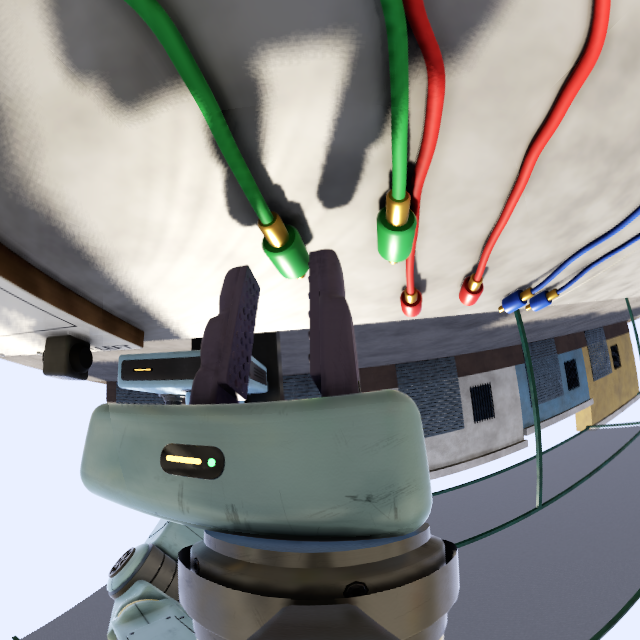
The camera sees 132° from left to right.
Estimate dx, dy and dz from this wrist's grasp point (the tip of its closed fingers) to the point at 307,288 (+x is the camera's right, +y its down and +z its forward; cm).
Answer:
(-0.5, 0.2, 7.0)

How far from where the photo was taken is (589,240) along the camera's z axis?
13.2 centimetres

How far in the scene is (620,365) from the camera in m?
7.82

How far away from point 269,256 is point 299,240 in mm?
14

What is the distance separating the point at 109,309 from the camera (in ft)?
0.58

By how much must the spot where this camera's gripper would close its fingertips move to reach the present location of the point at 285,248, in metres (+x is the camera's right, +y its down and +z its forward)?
(-0.011, -0.006, -0.006)

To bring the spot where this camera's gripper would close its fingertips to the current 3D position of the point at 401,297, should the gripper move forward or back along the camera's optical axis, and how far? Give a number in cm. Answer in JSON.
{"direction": "forward", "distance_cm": 8.3}

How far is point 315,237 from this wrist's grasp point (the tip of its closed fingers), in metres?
0.02

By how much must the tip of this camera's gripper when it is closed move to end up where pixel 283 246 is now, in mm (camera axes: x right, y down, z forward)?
(-12, -7, -5)

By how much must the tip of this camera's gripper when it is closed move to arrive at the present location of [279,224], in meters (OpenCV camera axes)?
(-0.012, -0.013, -0.016)

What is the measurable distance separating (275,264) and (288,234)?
1.6 cm

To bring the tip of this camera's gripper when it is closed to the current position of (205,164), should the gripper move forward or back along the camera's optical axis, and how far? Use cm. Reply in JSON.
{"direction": "back", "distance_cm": 3.9}

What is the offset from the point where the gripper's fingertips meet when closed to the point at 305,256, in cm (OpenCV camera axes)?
(-0.3, -0.6, 0.8)

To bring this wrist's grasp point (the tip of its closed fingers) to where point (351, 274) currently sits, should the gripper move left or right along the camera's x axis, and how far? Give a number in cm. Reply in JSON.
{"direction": "right", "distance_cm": 2.3}

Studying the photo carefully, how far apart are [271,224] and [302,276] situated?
1.89 inches

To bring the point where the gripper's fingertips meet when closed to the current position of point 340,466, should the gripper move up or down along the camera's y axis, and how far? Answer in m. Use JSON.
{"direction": "down", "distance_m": 0.052}

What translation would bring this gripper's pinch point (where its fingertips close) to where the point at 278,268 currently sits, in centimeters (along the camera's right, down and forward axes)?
(-1.5, 0.0, 0.8)

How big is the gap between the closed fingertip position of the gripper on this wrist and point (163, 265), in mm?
85

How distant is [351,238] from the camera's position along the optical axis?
0.437 feet

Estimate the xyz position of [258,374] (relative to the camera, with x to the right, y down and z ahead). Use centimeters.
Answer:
(-15.3, 13.6, 67.1)
